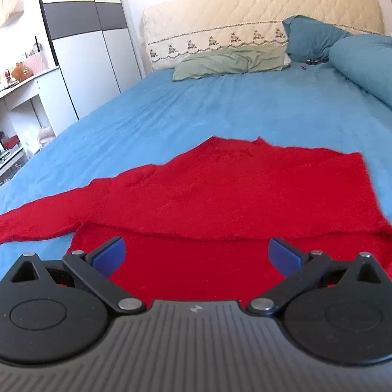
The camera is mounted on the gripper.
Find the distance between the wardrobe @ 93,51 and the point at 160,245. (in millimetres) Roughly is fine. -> 1394
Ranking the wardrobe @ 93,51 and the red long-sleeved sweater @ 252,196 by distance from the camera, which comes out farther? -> wardrobe
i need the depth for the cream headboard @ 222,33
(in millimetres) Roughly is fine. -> 1225
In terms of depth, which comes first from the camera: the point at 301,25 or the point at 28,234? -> point at 28,234
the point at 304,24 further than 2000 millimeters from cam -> No.
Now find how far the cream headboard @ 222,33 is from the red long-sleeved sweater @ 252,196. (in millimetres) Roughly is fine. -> 1431
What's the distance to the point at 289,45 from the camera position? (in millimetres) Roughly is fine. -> 1097
